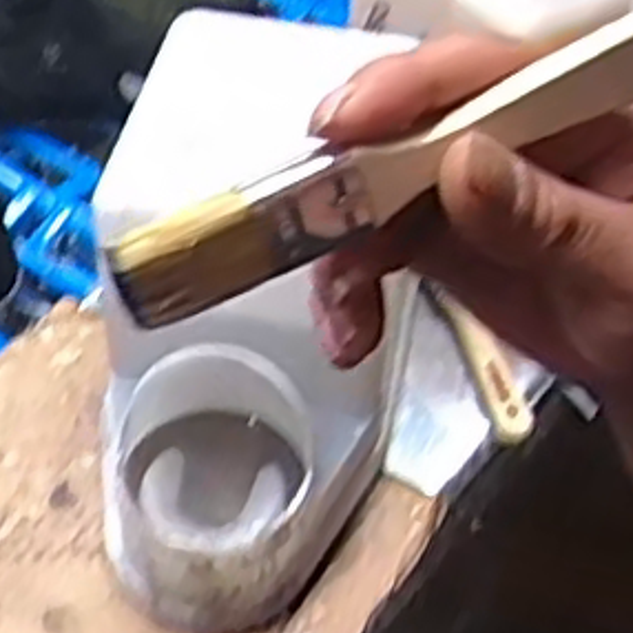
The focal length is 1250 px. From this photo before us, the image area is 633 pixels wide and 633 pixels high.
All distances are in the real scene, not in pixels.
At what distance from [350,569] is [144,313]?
1.039 ft

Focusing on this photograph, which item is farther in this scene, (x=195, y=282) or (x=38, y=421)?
(x=38, y=421)

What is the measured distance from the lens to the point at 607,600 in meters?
1.36

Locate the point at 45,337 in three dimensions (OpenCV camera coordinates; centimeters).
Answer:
(-14.7, 1.1, 67.3)

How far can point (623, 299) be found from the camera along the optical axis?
318mm

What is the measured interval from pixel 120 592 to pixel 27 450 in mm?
99

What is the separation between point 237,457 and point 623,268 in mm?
302

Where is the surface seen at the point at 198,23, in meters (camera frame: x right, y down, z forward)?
(-0.059, -0.147, 0.622)

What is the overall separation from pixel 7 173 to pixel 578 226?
0.57 meters

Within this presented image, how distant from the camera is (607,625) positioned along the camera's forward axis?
136.6cm

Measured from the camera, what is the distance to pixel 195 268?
28.9 cm

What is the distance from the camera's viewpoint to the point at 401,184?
0.980 ft

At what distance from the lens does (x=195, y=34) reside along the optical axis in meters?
0.63

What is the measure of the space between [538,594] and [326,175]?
114.9 centimetres

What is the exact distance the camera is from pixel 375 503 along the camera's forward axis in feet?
1.99

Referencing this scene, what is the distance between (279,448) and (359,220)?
11.32 inches

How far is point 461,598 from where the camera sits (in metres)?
1.37

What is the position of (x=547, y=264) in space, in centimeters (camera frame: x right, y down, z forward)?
(5.7, -1.3, 31.1)

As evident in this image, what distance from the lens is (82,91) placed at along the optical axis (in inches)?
32.41

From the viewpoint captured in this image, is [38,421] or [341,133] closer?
[341,133]
